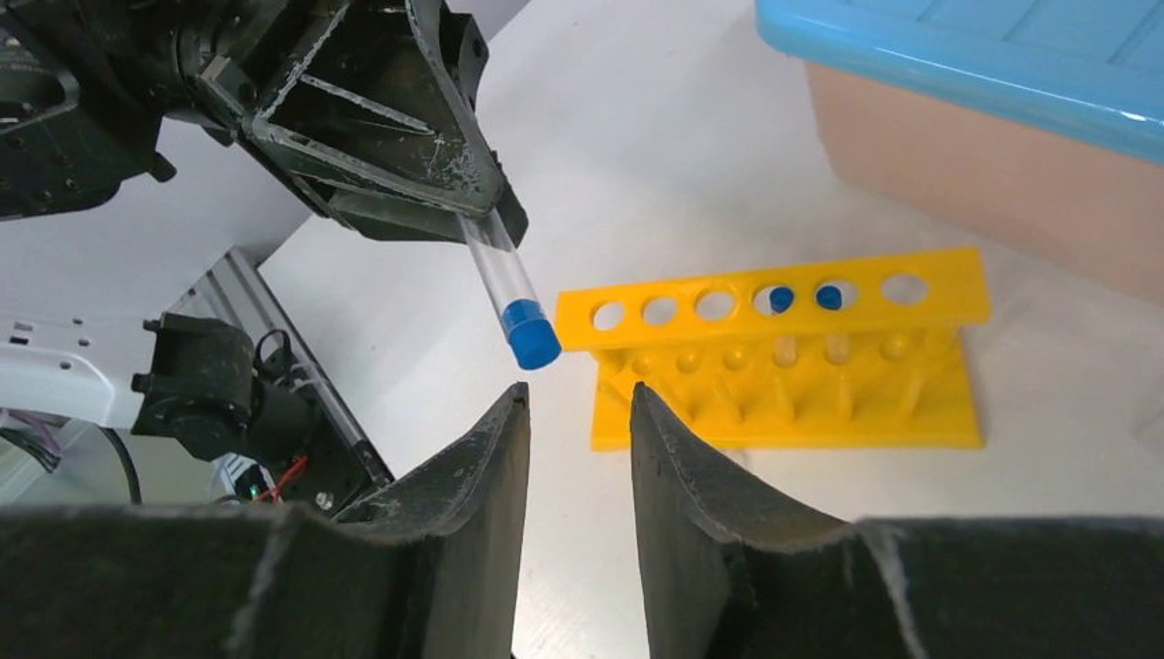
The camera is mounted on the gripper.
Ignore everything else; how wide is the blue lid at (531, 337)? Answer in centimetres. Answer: 1.2 centimeters
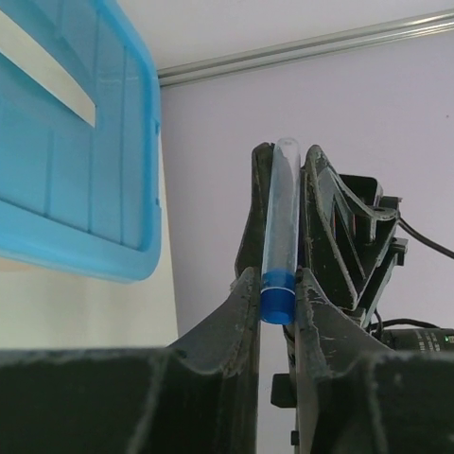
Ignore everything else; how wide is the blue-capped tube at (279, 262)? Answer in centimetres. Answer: 1.2 centimeters
